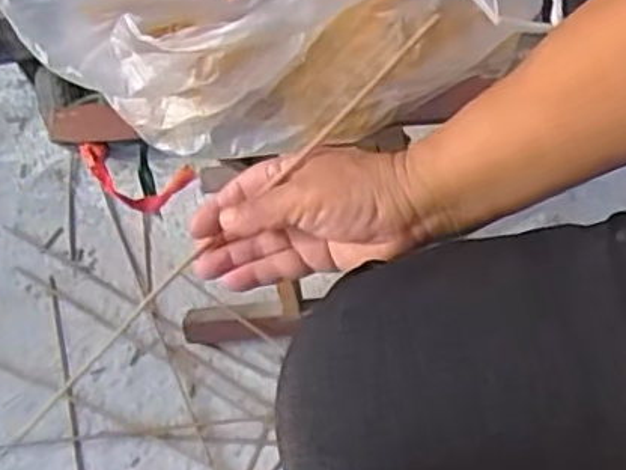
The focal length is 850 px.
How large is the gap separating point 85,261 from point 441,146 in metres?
0.616

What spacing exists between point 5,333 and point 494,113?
2.216ft

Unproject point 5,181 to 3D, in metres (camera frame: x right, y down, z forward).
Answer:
(-0.360, -0.065, 1.046)

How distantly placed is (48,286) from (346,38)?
531 mm

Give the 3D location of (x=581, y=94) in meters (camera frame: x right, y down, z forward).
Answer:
(0.128, -0.067, 0.392)

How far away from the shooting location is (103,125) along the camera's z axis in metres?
0.598

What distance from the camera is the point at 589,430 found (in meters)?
0.347

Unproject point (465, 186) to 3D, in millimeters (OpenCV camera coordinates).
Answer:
(79, -25, 430)

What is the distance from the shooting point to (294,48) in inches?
20.40

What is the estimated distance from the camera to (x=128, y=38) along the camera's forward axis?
0.508 metres

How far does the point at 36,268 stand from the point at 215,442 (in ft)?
1.004

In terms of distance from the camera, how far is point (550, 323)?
0.351 meters

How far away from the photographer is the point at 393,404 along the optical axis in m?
0.349

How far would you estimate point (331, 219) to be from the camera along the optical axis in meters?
0.447

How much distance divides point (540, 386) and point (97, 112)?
0.375 metres

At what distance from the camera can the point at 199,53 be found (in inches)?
19.45

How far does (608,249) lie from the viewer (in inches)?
15.03
